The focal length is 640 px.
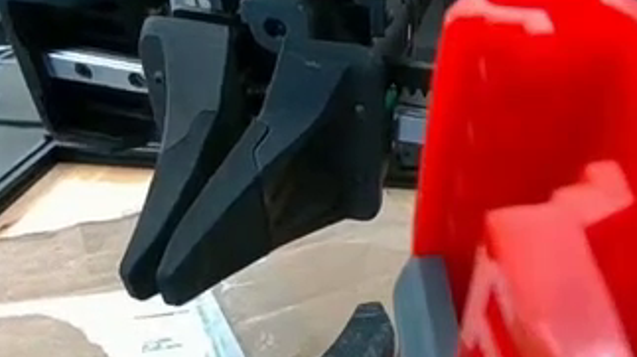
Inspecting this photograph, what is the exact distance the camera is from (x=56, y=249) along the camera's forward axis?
0.957 ft

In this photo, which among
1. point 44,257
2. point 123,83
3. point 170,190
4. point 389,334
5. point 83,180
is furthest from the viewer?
point 83,180

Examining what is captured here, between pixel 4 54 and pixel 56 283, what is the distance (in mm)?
3651

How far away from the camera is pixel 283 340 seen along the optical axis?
0.251 meters

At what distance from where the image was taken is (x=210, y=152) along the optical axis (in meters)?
0.172

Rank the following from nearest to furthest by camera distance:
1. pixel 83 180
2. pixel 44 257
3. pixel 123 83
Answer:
pixel 123 83 → pixel 44 257 → pixel 83 180

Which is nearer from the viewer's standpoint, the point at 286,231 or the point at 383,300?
the point at 286,231

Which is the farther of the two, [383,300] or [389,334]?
[383,300]

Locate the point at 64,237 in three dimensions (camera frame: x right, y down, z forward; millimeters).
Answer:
(-115, 28, 299)

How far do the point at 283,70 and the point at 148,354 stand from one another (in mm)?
124

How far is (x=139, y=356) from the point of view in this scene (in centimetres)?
23.9

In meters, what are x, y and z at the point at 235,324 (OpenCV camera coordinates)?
(-0.033, 0.059, 0.258)

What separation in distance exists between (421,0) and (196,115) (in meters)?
0.106

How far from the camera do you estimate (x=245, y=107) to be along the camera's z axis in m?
0.192

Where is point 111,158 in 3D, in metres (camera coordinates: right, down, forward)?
(-0.206, -0.018, 0.662)

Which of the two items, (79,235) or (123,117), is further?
(79,235)

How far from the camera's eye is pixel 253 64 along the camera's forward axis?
0.198 m

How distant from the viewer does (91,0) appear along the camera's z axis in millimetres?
215

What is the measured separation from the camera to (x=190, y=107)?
18.1 cm

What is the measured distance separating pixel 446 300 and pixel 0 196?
589 millimetres

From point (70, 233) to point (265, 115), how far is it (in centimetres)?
16.5

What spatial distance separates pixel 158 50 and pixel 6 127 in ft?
9.703

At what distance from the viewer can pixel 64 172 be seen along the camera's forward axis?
652 mm
